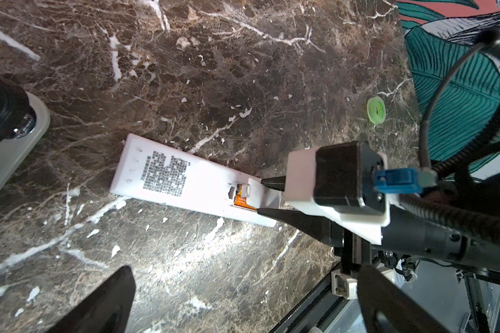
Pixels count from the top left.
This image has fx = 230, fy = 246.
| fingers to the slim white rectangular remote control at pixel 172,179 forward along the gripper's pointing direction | 4.5 inches |
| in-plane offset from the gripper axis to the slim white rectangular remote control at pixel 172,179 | left: 2.5 inches and down: 1.2 inches |
